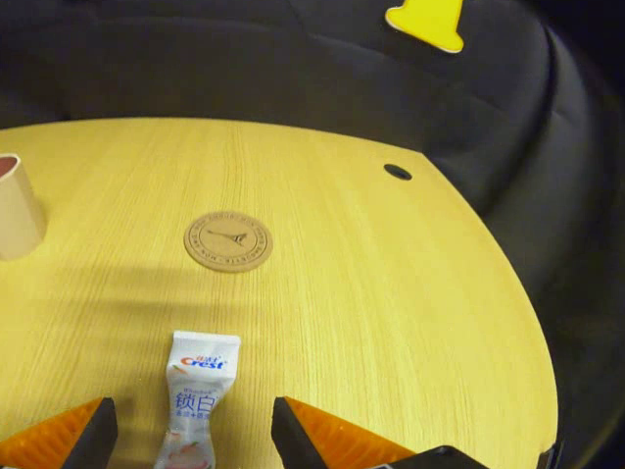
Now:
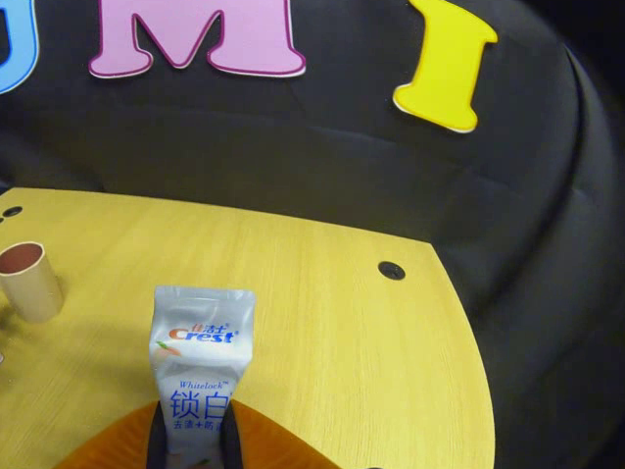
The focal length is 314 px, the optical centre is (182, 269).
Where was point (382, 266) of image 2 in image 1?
[387, 168]
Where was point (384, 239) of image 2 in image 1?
[379, 146]
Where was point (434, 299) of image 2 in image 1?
[445, 199]
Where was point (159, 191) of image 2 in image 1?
[135, 111]
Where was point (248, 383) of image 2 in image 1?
[313, 287]
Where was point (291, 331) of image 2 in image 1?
[331, 231]
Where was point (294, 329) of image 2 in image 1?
[332, 229]
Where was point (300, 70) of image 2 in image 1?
out of view
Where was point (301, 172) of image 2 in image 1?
[295, 80]
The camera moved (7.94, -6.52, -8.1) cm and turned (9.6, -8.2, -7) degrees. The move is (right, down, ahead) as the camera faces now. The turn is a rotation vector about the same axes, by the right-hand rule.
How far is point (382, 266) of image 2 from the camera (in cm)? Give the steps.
Match in image 1: (387, 168)
Lens distortion: too large to triangulate
Depth ≈ 49.4 cm
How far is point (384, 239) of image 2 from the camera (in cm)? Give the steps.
Match in image 1: (379, 146)
Lens distortion: too large to triangulate
Depth ≈ 55.7 cm
